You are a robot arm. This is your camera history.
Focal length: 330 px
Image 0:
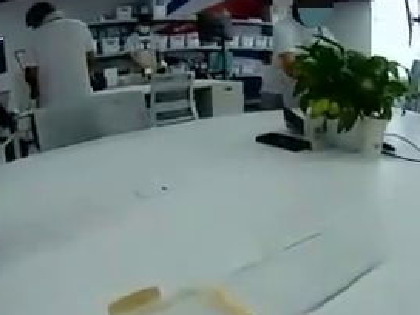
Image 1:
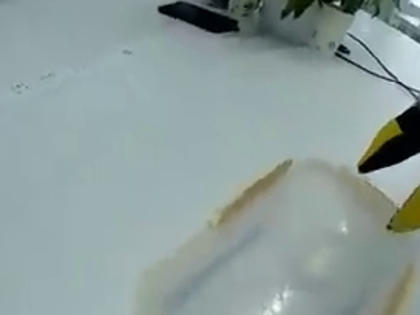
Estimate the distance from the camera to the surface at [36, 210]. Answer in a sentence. The distance from the camera to the surface at [36, 210] comes out to 8.9 in.
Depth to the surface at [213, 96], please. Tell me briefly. The camera depth at the surface at [213, 96] is 15.8 in.
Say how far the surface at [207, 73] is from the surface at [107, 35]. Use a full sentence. A straight line from the surface at [207, 73] to the surface at [107, 35] would be 7.8 in long.
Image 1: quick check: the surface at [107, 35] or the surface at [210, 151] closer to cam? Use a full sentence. From the camera's viewpoint, the closer of the surface at [107, 35] and the surface at [210, 151] is the surface at [210, 151].
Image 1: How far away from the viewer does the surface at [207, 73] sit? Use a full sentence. From the lens, the surface at [207, 73] is about 17.7 in away.
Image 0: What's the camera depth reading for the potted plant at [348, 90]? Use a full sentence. The estimated depth of the potted plant at [348, 90] from the camera is 32.8 in.
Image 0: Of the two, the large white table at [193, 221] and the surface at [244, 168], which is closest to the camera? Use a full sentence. Between the large white table at [193, 221] and the surface at [244, 168], the one more in the foreground is the large white table at [193, 221].
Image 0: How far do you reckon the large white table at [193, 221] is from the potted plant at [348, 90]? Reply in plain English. Straight-line distance, the large white table at [193, 221] to the potted plant at [348, 90]: 23.2 in.
